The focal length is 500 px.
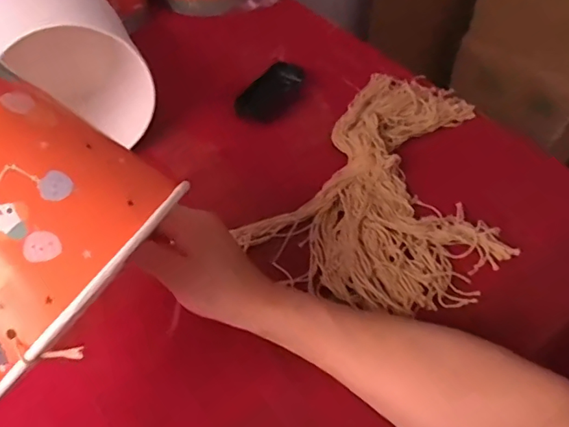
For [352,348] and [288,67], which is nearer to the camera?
[352,348]

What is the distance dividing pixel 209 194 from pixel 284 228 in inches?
5.35

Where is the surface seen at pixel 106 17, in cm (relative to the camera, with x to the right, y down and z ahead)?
(-20.3, -22.4, 56.2)

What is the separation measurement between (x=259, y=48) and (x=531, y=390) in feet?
1.824

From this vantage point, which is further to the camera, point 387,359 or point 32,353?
point 387,359

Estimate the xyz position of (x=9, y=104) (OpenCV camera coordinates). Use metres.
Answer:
(-0.139, -0.055, 0.246)

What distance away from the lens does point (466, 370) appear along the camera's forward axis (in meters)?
0.345

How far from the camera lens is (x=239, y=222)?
60.2cm

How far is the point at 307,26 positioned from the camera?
2.441 ft

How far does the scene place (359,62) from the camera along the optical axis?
695 mm

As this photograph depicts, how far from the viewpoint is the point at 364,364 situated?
35.4cm

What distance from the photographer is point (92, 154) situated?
0.847 feet

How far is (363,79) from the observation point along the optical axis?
681mm

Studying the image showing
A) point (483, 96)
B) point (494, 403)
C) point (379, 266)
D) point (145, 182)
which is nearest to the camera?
point (145, 182)

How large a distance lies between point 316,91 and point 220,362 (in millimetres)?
400

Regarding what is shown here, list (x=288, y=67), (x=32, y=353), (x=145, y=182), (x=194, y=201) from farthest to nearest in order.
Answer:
(x=288, y=67)
(x=194, y=201)
(x=145, y=182)
(x=32, y=353)

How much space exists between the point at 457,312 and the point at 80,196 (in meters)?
0.339

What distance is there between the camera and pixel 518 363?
1.148 ft

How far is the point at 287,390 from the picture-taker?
1.218ft

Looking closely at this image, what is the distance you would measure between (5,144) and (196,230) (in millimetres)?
161

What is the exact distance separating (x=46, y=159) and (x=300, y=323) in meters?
0.205

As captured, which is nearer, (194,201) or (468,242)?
(468,242)

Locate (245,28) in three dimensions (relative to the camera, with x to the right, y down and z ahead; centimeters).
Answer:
(-5.8, -27.3, 73.9)
